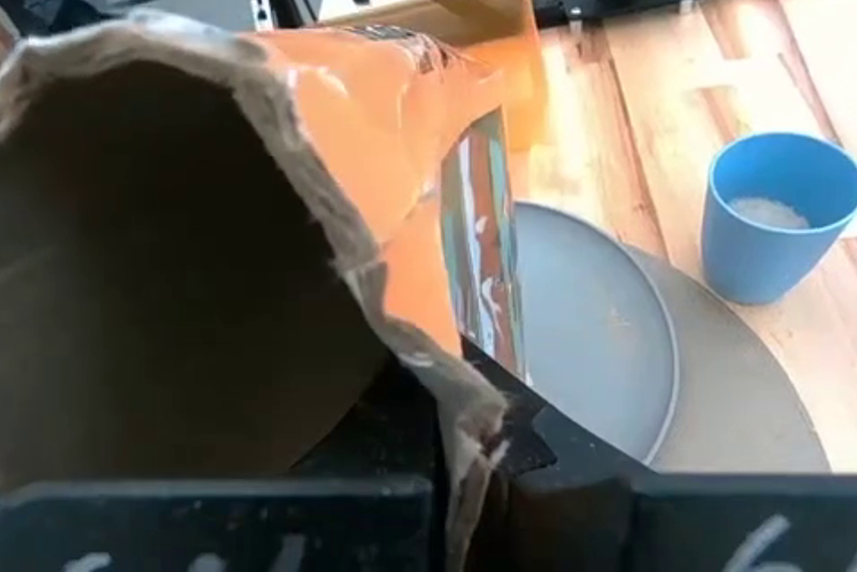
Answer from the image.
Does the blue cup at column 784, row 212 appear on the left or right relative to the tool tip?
Right.

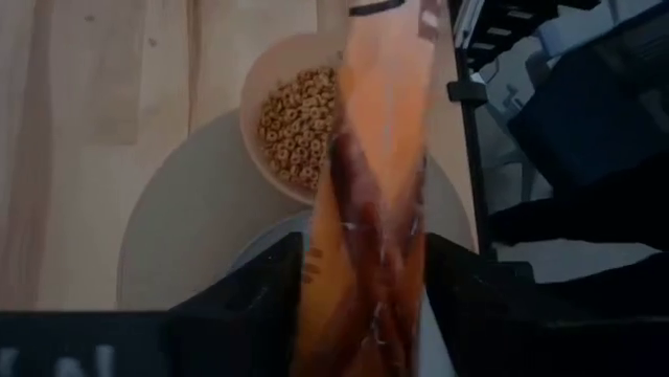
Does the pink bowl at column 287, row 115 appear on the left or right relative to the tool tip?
Left.

